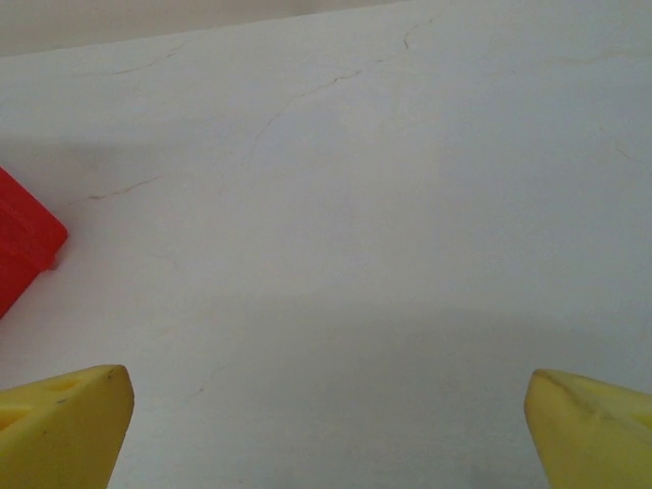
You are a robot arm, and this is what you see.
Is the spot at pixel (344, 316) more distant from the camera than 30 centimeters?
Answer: No
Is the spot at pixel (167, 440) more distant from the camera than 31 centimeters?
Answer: No
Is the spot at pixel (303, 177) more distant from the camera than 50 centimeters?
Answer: No
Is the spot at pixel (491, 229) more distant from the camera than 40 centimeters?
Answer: No
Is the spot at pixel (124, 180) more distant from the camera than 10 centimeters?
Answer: Yes
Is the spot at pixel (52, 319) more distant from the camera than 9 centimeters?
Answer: Yes
